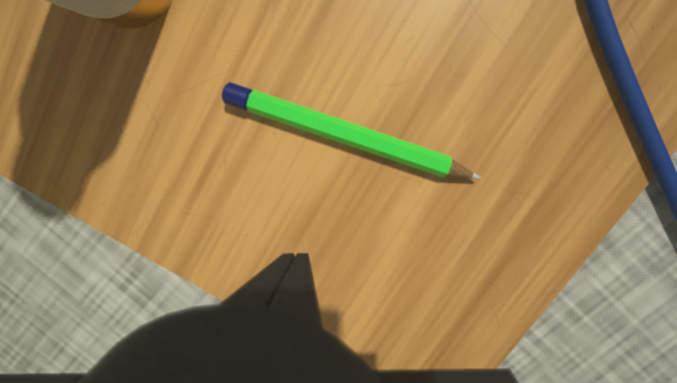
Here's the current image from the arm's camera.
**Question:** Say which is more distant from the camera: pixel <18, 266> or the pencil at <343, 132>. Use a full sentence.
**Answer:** Between pixel <18, 266> and the pencil at <343, 132>, the one lying at greater depth is pixel <18, 266>.

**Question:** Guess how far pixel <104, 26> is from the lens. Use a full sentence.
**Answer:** In camera coordinates, pixel <104, 26> has a depth of 5.6in.

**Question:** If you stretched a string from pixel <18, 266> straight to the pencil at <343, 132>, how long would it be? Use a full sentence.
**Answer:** The 3D distance between pixel <18, 266> and the pencil at <343, 132> comes to 6.6in.

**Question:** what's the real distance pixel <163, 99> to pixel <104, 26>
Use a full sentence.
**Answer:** The distance separating pixel <163, 99> and pixel <104, 26> is roughly 1.4in.

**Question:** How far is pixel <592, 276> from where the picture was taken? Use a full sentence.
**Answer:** The distance between the camera and pixel <592, 276> comes out to 6.0in.

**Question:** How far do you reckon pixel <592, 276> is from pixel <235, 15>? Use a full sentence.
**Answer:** From pixel <592, 276> to pixel <235, 15> it is 7.1in.

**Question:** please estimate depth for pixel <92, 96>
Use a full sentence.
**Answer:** The distance between the lens and pixel <92, 96> is 5.8in.

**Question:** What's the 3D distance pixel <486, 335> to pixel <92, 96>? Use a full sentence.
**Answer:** The estimated distance from pixel <92, 96> to pixel <486, 335> is 7.7in.

